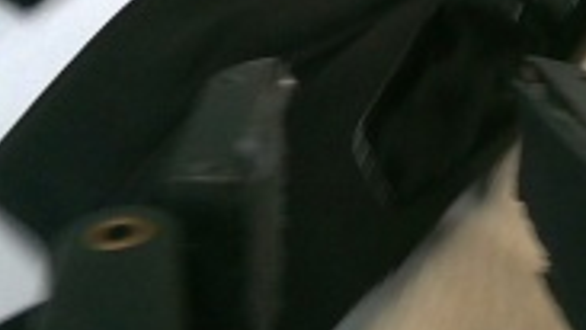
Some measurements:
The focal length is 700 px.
### Is the distance from the camera to the spot at <574, 110> smaller than the distance from the camera to the spot at <94, 17>?
yes

### How far is the spot at <334, 286> from where the picture was taken? [millimetres] Tell me briefly.
The camera sees the spot at <334, 286> at a depth of 120 mm.

### So how far away from us is the spot at <363, 97> in this picture? [millimetres] Tell me briefly.
From where the picture was taken, the spot at <363, 97> is about 132 mm away.

### Check: the spot at <437, 190> nearer than 300 mm to camera?
yes

### What is the distance between the camera and the spot at <139, 254>? [millimetres] Tell me briefly.
The spot at <139, 254> lies at roughly 69 mm from the camera.

